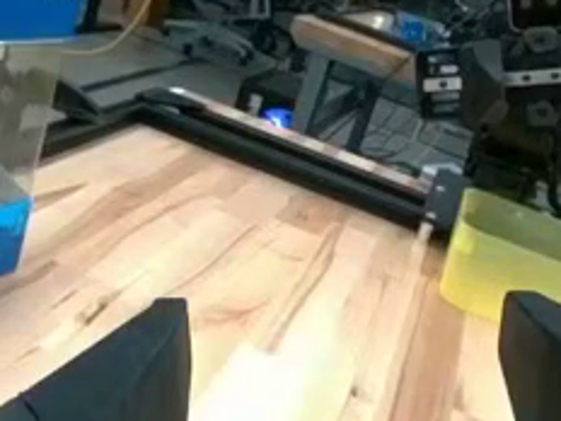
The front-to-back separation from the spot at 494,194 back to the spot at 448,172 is 13.2 cm.
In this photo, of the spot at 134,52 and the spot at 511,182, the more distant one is the spot at 134,52.
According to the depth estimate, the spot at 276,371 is 45.3 cm from the camera.
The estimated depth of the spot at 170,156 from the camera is 73.3 cm.
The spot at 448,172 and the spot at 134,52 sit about 356.4 cm from each other.
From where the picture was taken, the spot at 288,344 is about 48.3 cm away.
